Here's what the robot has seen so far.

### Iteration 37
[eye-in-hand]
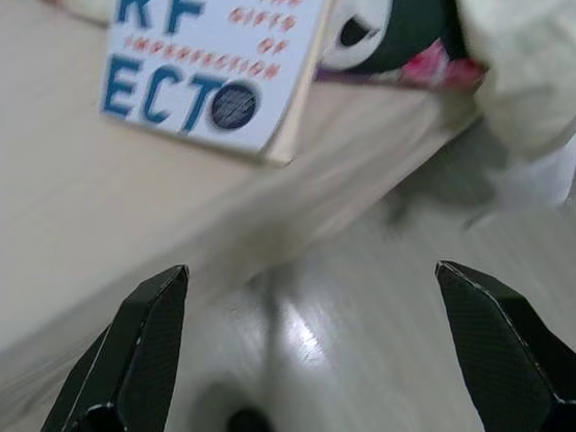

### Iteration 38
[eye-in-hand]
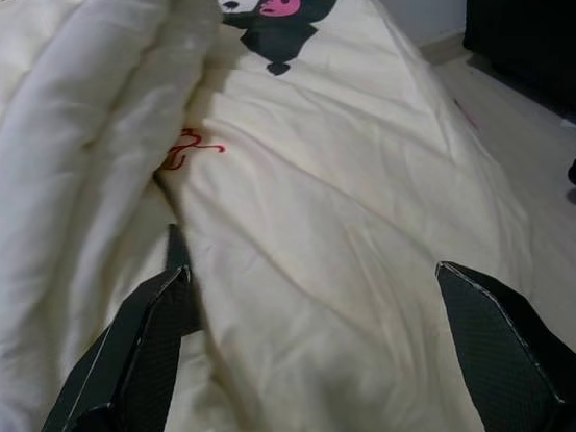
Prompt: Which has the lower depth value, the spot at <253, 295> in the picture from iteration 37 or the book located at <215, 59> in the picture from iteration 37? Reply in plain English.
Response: Going with the book located at <215, 59> in the picture from iteration 37.

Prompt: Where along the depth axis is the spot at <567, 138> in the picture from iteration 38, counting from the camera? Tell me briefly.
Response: Looks like 84.0 centimeters.

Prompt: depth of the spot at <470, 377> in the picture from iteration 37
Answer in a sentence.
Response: I'd say 9.6 centimeters.

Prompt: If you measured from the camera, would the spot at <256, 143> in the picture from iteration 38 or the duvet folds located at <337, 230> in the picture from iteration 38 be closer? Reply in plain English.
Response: The duvet folds located at <337, 230> in the picture from iteration 38, it seems.

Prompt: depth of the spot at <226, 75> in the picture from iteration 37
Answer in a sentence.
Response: The spot at <226, 75> in the picture from iteration 37 sits about 23.0 centimeters away.

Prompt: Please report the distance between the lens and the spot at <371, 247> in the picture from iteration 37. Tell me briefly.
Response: Somewhere near 69.1 centimeters.

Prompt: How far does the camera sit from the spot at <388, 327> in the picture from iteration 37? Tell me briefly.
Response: Somewhere near 66.9 centimeters.

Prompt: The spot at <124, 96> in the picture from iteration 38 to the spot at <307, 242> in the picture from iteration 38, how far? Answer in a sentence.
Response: They're about 12.8 centimeters apart.

